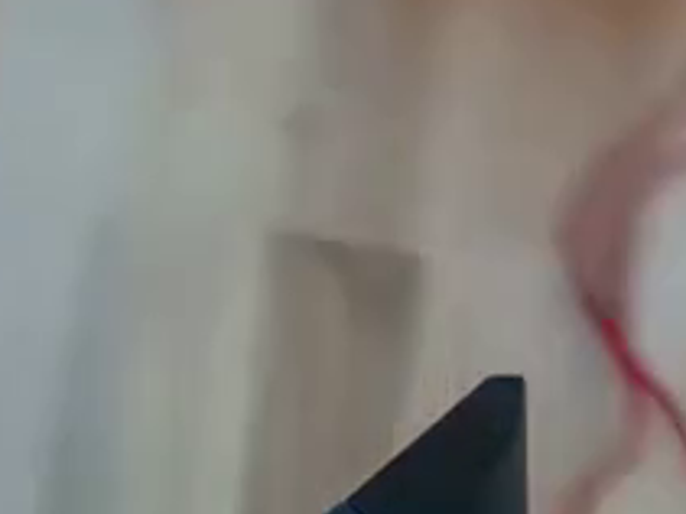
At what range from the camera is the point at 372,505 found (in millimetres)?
76

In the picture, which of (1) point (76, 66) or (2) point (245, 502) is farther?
(1) point (76, 66)

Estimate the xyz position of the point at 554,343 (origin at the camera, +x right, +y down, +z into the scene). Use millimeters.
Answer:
(41, 17, 202)

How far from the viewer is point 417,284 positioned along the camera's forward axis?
0.217 m

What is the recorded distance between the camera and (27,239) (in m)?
0.266

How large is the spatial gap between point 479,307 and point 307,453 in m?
0.049

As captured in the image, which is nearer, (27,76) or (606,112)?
(606,112)

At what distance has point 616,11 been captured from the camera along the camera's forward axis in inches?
7.90

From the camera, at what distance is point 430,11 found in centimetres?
22.0

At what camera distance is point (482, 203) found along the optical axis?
211 mm

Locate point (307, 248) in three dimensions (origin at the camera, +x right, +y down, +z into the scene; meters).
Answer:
(-0.007, -0.002, 0.230)

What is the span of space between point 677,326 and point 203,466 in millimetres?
108

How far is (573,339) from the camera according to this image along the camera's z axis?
7.89 inches

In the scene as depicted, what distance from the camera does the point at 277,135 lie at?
0.235 meters

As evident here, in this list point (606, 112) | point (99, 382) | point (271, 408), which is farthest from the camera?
point (99, 382)

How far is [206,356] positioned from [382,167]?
58 mm

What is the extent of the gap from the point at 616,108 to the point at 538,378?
2.16 inches

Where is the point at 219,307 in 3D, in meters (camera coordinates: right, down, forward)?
(-0.026, 0.011, 0.239)

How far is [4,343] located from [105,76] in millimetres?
68

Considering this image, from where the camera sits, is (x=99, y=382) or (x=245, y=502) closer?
(x=245, y=502)

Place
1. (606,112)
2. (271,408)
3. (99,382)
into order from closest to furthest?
(606,112)
(271,408)
(99,382)

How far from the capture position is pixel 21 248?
267 mm

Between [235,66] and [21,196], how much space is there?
0.065 m
